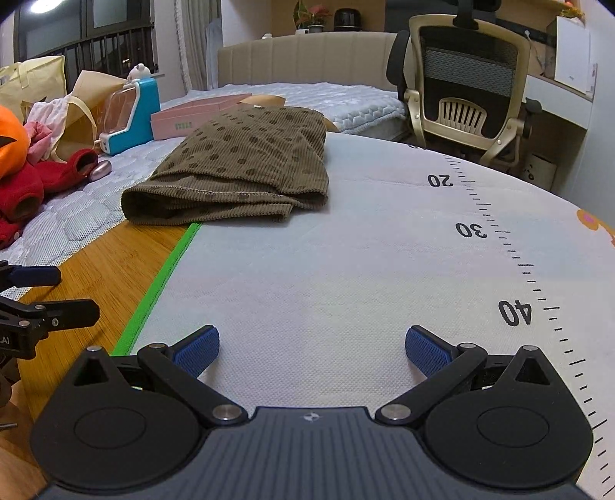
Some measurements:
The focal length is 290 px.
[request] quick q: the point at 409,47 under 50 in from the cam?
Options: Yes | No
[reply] Yes
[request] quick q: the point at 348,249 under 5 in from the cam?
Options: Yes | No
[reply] No
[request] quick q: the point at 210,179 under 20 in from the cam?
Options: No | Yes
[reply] Yes
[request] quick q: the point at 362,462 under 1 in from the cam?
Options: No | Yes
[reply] No
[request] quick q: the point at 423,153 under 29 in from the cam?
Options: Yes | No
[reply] Yes
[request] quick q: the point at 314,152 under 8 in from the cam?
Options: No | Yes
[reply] No
